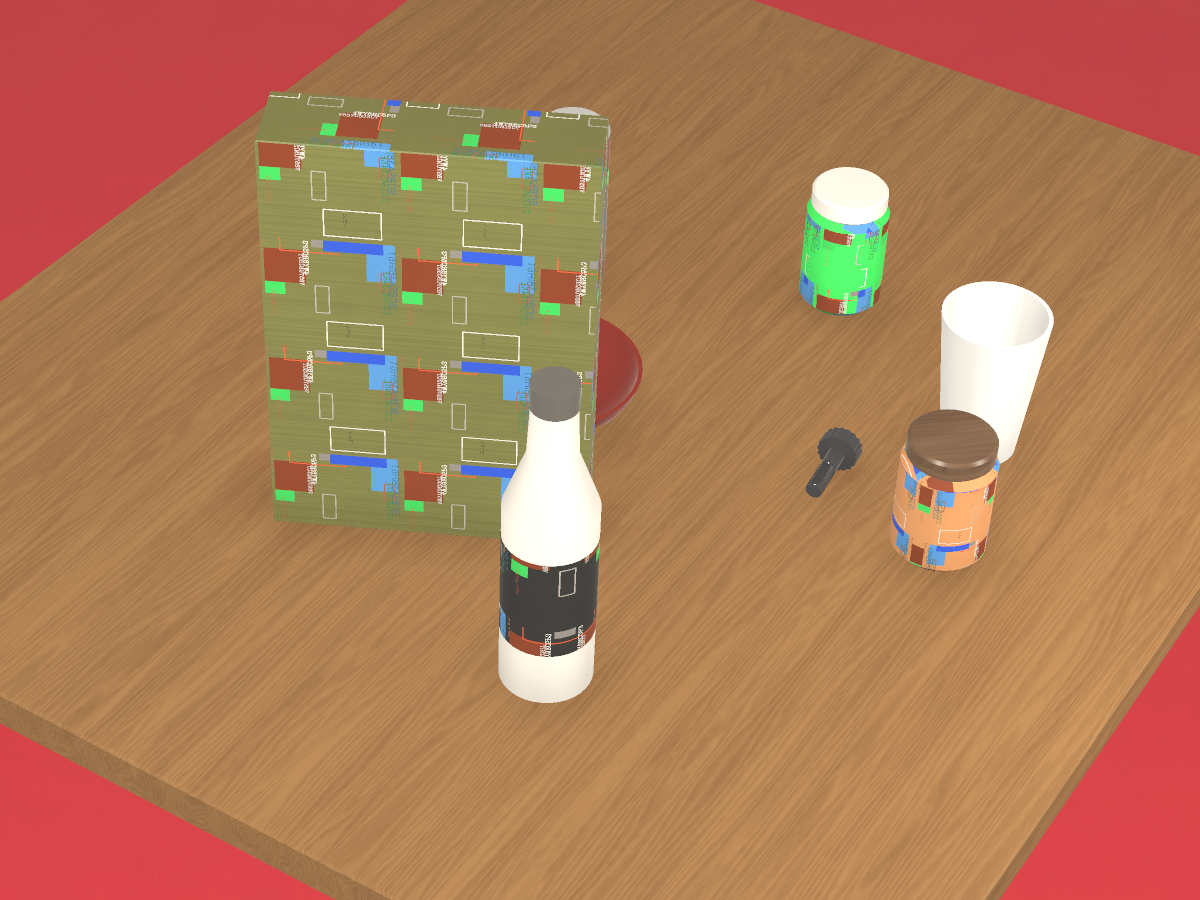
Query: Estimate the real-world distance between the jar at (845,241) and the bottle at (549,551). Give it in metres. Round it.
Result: 0.5
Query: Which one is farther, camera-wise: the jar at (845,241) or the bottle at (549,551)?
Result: jar
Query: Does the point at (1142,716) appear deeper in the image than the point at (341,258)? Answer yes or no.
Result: yes
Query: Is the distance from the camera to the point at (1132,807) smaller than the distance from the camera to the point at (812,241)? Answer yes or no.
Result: no
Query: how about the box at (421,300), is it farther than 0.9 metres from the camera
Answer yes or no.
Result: yes
